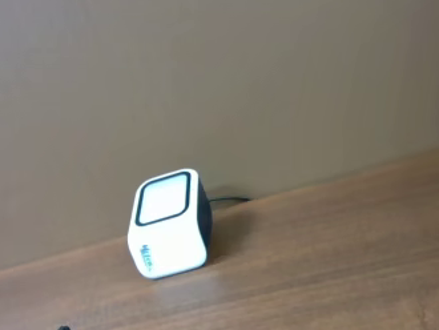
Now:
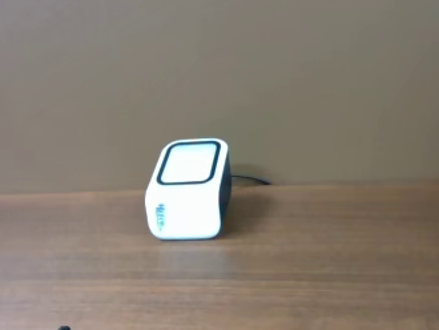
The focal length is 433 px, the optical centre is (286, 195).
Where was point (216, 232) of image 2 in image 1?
[203, 259]
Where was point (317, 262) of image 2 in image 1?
[305, 266]
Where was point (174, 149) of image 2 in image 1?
[147, 189]
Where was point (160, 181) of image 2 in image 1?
[139, 223]
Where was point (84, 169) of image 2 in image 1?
[69, 228]
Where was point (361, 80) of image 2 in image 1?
[311, 78]
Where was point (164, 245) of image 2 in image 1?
[156, 284]
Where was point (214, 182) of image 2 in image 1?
[191, 212]
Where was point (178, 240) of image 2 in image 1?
[169, 275]
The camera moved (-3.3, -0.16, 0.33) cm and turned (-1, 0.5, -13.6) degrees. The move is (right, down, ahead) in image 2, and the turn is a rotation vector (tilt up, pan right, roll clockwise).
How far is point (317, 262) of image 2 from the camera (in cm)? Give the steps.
In image 1: (305, 266)
Lens distortion: small
Corrected for the turn = (305, 266) rotated by (1, -0.5, 13.6) degrees = (285, 260)
Disparity in x = 285 − 317 = -32 px
Pixels from centre = 285 − 286 = -1 px
Depth = (focal length × move right − pixels from centre × move ahead) / disparity = (433 × (-3.3) − (-1) × 0.33) / (-32) = (-1428.9 − (-0.33)) / (-32) = -1428.57 / (-32) = 44.6 cm
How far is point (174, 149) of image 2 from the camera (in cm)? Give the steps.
In image 1: (147, 189)
Lens distortion: small
Corrected for the turn = (147, 189) rotated by (1, -0.5, 13.6) degrees = (149, 148)
Disparity in x = 149 − 174 = -25 px
Pixels from centre = 149 − 286 = -137 px
Depth = (focal length × move right − pixels from centre × move ahead) / disparity = (433 × (-3.3) − (-137) × 0.33) / (-25) = (-1428.9 − (-45.21)) / (-25) = -1383.69 / (-25) = 55.3 cm
